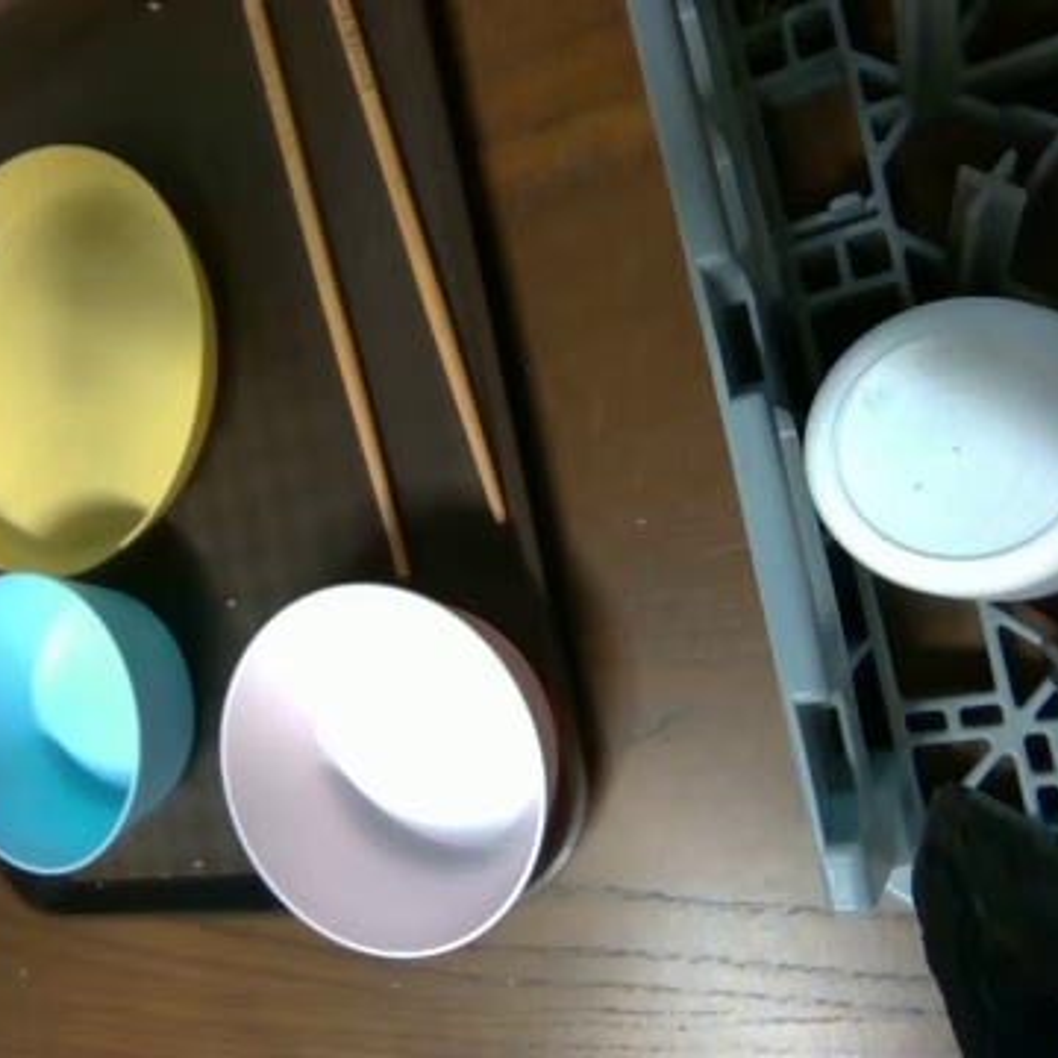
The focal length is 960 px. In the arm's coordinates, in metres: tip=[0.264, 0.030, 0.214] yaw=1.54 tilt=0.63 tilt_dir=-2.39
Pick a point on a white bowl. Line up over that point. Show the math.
White bowl: at (985, 421)
Going straight down, the gripper lands at: (764, 643)
Offset right in the image ≈ 0.055 m
Offset up in the image ≈ 0.056 m
Image right, in the arm's axes = (cos(yaw), sin(yaw)) = (cos(1.54), sin(1.54)) = (0.031, 1.000)
Image up, in the arm's axes = (-sin(yaw), cos(yaw)) = (-1.000, 0.031)
Move = offset right × image right + offset up × image up = 0.055 × (0.031, 1.000) + 0.056 × (-1.000, 0.031) = (-0.054, 0.057) m
Goal = tip + move = (0.264, 0.030) + (-0.054, 0.057) = (0.210, 0.087) m
Distance to move = √((-0.054)² + 0.057²) = 0.079 m
Lined up already (within 0.02 m)? 0.079 ≥ 0.02, so no
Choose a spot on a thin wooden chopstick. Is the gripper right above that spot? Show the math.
Thin wooden chopstick: at (354, 395)
Going straight down, the gripper lands at: (764, 643)
Offset right in the image ≈ -0.144 m
Offset up in the image ≈ 0.084 m
Image right, in the arm's axes = (cos(yaw), sin(yaw)) = (cos(1.54), sin(1.54)) = (0.031, 1.000)
Image up, in the arm's axes = (-sin(yaw), cos(yaw)) = (-1.000, 0.031)
Move = offset right × image right + offset up × image up = -0.144 × (0.031, 1.000) + 0.084 × (-1.000, 0.031) = (-0.088, -0.141) m
Goal = tip + move = (0.264, 0.030) + (-0.088, -0.141) = (0.176, -0.111) m
Distance to move = √((-0.088)² + (-0.141)²) = 0.166 m
Lined up (within 0.02 m)? 0.166 ≥ 0.02, so no
